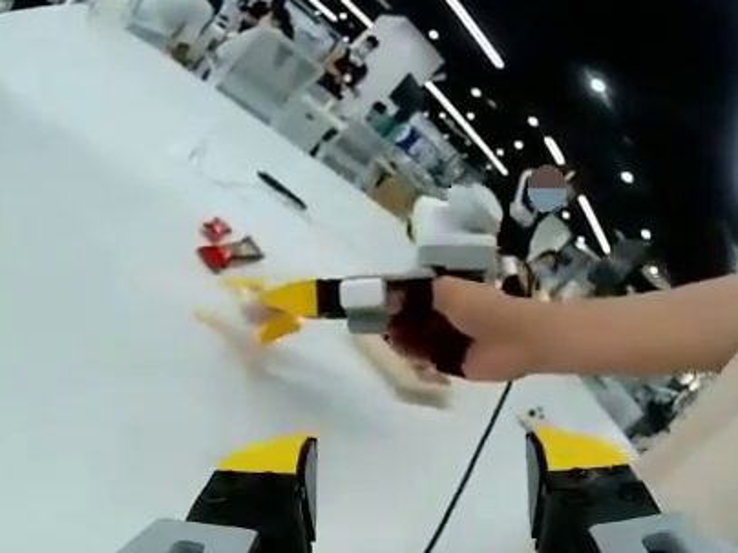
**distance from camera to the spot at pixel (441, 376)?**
548 millimetres.

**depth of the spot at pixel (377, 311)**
283 millimetres.

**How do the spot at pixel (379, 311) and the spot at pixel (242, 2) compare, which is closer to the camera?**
The spot at pixel (379, 311).

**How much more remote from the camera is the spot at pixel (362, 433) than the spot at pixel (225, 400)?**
85 millimetres.

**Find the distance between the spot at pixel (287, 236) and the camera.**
599 millimetres.

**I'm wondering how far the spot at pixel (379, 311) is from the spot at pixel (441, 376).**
307 millimetres.

